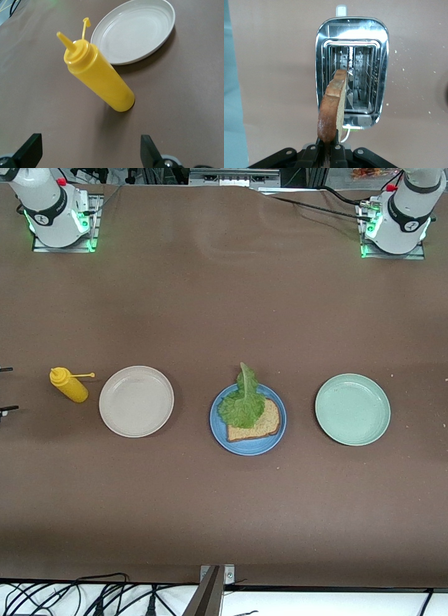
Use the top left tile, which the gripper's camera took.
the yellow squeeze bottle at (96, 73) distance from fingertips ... 8.0 centimetres
